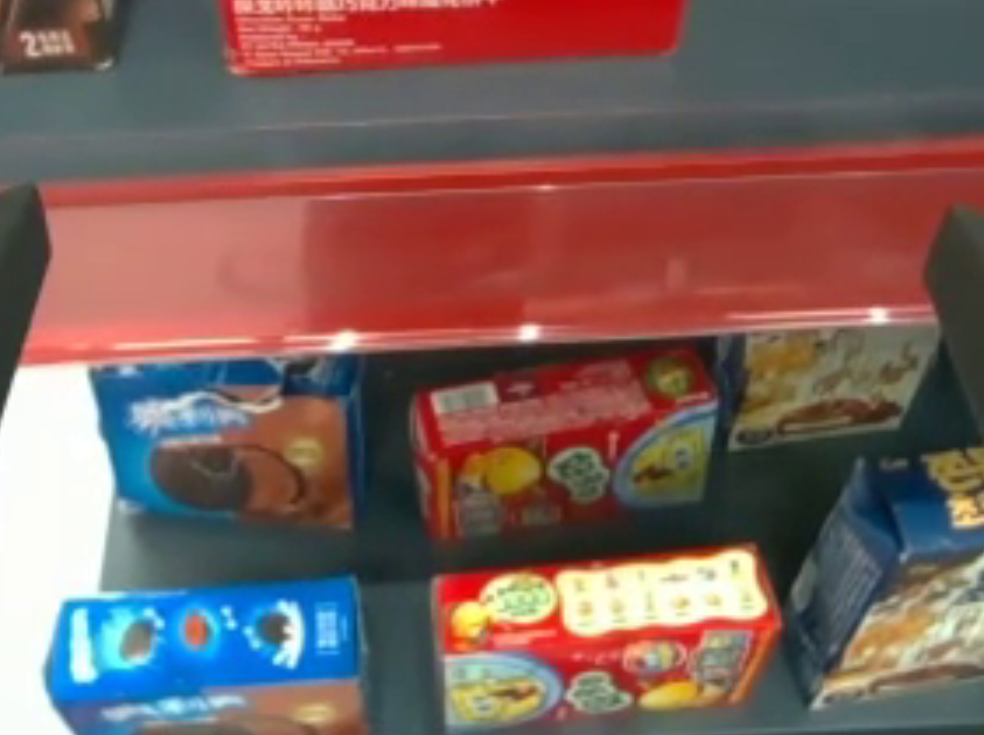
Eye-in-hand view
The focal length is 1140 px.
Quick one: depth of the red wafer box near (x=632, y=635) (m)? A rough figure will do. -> Maybe 0.46 m.
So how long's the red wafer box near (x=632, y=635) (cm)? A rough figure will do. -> Roughly 14 cm.
